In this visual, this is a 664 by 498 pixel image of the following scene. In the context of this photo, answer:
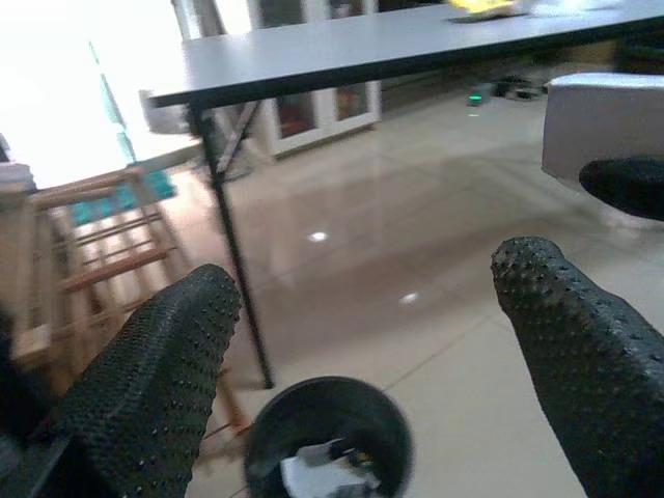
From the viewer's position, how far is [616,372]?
0.200ft

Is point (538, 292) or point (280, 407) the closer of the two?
point (538, 292)

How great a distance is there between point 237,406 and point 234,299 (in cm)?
74.0

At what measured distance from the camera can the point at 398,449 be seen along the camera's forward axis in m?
0.630

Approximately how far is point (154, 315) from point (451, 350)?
1011mm

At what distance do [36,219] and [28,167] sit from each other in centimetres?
32.6

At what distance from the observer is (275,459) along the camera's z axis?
0.698m

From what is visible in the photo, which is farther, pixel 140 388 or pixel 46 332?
pixel 46 332

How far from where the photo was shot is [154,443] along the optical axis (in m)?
0.061

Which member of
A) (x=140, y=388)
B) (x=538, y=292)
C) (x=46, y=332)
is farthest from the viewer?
(x=46, y=332)

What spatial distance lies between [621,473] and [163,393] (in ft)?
0.224

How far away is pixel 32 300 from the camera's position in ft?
1.976

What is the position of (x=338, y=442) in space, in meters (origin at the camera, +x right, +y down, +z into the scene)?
(0.012, 0.341, 0.741)

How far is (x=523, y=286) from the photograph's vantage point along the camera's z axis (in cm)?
8.6

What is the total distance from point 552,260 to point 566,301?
0.012 meters

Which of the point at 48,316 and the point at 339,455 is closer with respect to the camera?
the point at 48,316

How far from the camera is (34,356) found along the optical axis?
0.516m

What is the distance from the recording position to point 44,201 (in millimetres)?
856

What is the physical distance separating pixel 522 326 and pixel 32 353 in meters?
0.598

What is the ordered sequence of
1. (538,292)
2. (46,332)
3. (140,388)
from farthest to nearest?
(46,332) → (538,292) → (140,388)

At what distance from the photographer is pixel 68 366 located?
22.05 inches

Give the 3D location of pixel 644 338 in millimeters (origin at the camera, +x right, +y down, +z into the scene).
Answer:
(47, 13, 62)

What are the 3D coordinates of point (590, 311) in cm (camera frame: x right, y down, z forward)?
(4.2, 1.0, 6.8)
